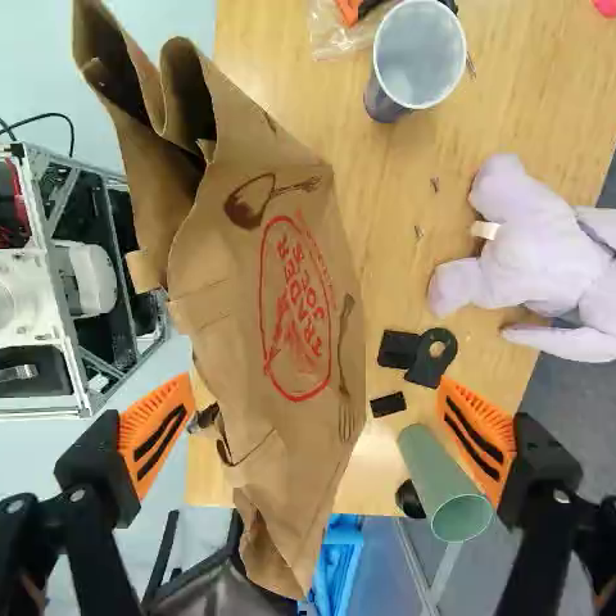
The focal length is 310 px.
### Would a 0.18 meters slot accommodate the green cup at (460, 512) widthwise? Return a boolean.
true

